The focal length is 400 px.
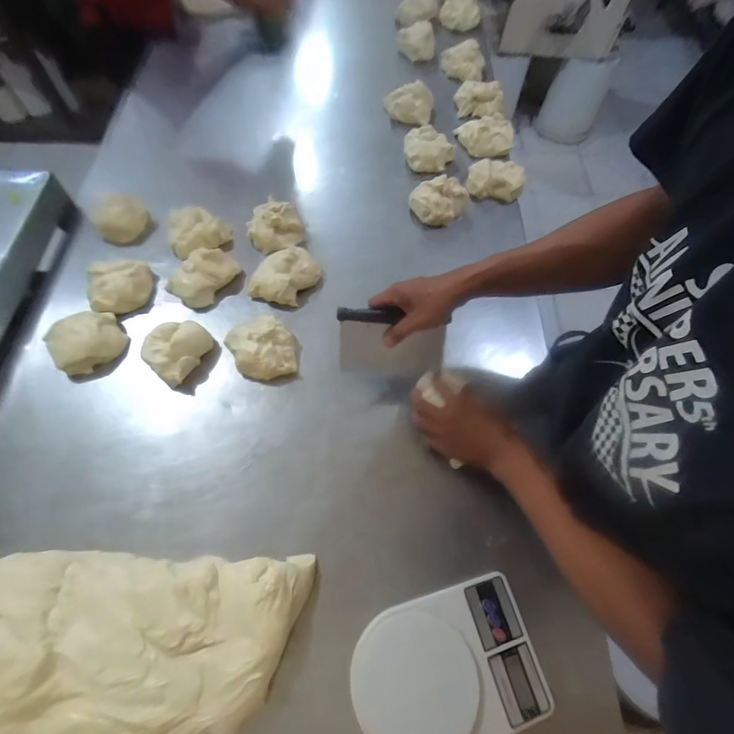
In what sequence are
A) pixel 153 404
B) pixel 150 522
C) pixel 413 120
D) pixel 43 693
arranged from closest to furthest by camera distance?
pixel 43 693
pixel 150 522
pixel 153 404
pixel 413 120

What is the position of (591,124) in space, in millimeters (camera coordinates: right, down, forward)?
(1266, -1371, 2285)

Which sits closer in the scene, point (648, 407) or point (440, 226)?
point (648, 407)

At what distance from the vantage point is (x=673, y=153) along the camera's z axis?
39.2cm

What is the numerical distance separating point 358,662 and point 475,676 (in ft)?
0.440

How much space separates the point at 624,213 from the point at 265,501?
57.0 cm

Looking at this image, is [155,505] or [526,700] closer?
[526,700]

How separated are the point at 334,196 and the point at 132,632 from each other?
30.51 inches

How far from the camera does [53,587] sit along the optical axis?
471mm

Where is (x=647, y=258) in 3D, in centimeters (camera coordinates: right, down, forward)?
(22.4, -8.7, 32.3)

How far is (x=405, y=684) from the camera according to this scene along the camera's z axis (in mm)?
447

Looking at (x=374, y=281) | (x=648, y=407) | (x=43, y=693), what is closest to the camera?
(x=648, y=407)

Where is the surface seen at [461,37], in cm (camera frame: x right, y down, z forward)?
(28.0, -97.7, 119.8)

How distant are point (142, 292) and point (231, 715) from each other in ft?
2.053

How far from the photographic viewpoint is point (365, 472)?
23.22 inches

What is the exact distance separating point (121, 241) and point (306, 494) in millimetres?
616

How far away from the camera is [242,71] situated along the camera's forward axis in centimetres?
124.8

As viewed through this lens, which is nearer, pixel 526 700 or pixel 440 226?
pixel 526 700

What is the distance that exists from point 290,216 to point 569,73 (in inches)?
84.47

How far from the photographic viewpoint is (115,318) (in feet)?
2.240

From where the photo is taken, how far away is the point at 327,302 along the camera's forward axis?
28.89 inches

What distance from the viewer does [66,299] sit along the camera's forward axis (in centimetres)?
80.2

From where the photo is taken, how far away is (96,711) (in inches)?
16.52
